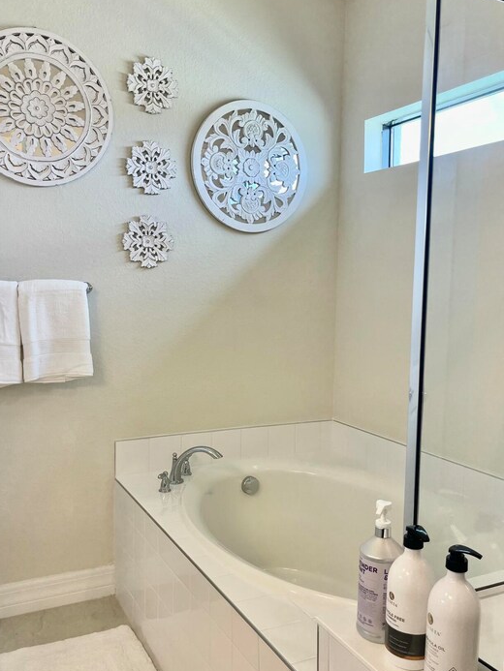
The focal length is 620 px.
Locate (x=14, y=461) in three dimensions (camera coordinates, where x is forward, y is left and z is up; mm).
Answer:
(2337, 901, -477)

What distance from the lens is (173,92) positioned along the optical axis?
247 centimetres

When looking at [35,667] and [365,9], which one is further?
[365,9]

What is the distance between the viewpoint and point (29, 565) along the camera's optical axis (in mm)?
2396

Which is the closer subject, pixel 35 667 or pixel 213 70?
pixel 35 667

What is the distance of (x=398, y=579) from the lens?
110cm

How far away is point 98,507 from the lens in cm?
250

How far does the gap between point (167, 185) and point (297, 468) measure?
1277 mm

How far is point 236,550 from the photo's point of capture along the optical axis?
244 cm

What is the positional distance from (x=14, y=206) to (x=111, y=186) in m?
0.37

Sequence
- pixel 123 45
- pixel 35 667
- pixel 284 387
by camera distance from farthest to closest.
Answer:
pixel 284 387, pixel 123 45, pixel 35 667

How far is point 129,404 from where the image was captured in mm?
2529

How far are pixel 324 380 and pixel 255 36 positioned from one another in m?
1.55

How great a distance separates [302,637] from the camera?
1.40 meters

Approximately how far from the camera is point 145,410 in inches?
101

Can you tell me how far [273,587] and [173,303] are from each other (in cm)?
130

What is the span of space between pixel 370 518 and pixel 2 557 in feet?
4.64

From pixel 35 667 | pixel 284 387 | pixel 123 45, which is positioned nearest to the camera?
pixel 35 667

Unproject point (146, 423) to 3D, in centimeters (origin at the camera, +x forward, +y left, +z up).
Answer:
(257, 44, -37)

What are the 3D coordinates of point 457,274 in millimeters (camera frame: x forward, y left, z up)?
(1288, -423, 125)

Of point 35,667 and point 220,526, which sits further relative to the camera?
point 220,526

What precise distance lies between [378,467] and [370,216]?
109cm

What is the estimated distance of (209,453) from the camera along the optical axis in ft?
7.85
